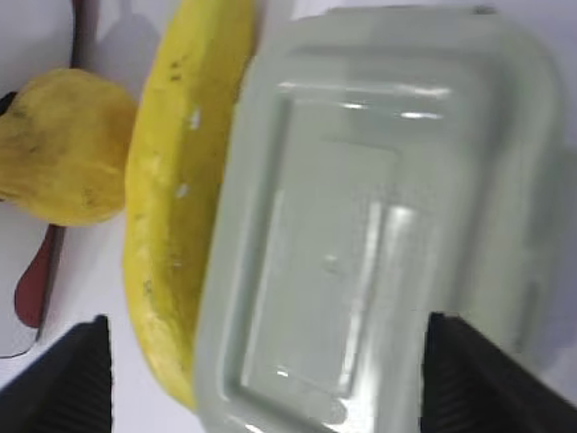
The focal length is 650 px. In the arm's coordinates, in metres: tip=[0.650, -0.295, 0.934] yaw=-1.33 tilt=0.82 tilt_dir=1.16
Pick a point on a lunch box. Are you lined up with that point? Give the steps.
Lunch box: at (374, 259)
Spot straight below the gripper: (407, 327)
Offset right in the image ≈ -0.009 m
Offset up in the image ≈ 0.018 m
Image right, in the arm's axes = (cos(yaw), sin(yaw)) = (cos(-1.33), sin(-1.33)) = (0.238, -0.971)
Image up, in the arm's axes = (-sin(yaw), cos(yaw)) = (0.971, 0.238)
Move = offset right × image right + offset up × image up = -0.009 × (0.238, -0.971) + 0.018 × (0.971, 0.238) = (0.015, 0.013) m
New position = tip + move = (0.650, -0.295) + (0.015, 0.013) = (0.665, -0.282) m
Distance to move = √(0.015² + 0.013²) = 0.01985 m
Lined up (within 0.02 m)? 0.01985 < 0.02, so yes
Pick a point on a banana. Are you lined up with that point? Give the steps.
Banana: at (181, 168)
Spot straight below the gripper: (407, 327)
Offset right in the image ≈ -0.117 m
Offset up in the image ≈ 0.053 m
Image right, in the arm's axes = (cos(yaw), sin(yaw)) = (cos(-1.33), sin(-1.33)) = (0.238, -0.971)
Image up, in the arm's axes = (-sin(yaw), cos(yaw)) = (0.971, 0.238)
Move = offset right × image right + offset up × image up = -0.117 × (0.238, -0.971) + 0.053 × (0.971, 0.238) = (0.024, 0.126) m
New position = tip + move = (0.650, -0.295) + (0.024, 0.126) = (0.674, -0.169) m
Distance to move = √(0.024² + 0.126²) = 0.128 m
Lined up (within 0.02 m)? 0.128 ≥ 0.02, so no
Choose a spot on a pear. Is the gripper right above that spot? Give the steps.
Pear: at (47, 148)
Spot straight below the gripper: (407, 327)
Offset right in the image ≈ -0.173 m
Offset up in the image ≈ 0.064 m
Image right, in the arm's axes = (cos(yaw), sin(yaw)) = (cos(-1.33), sin(-1.33)) = (0.238, -0.971)
Image up, in the arm's axes = (-sin(yaw), cos(yaw)) = (0.971, 0.238)
Move = offset right × image right + offset up × image up = -0.173 × (0.238, -0.971) + 0.064 × (0.971, 0.238) = (0.021, 0.183) m
New position = tip + move = (0.650, -0.295) + (0.021, 0.183) = (0.671, -0.112) m
Distance to move = √(0.021² + 0.183²) = 0.184 m
Lined up (within 0.02 m)? 0.184 ≥ 0.02, so no
